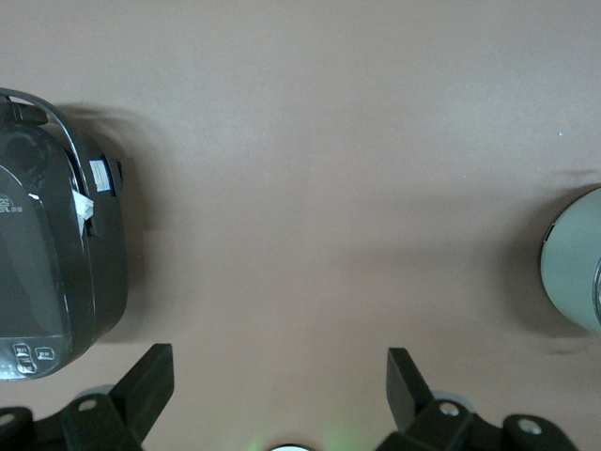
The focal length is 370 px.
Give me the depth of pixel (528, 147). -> I'd estimate 57.9 centimetres.
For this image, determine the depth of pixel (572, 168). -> It's about 58.3 centimetres away.
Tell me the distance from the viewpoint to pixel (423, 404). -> 11.4 centimetres, roughly.
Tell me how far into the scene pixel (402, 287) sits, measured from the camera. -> Looks like 62.8 centimetres.
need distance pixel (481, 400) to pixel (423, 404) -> 67.2 centimetres or so.
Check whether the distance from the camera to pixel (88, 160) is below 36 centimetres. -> No
